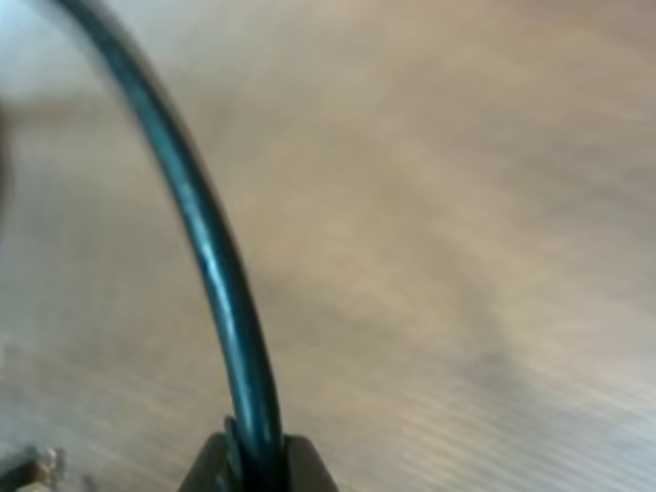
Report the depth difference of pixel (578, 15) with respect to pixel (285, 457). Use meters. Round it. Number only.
0.10
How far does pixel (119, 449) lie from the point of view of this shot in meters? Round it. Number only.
0.19
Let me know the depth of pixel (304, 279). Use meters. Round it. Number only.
0.19
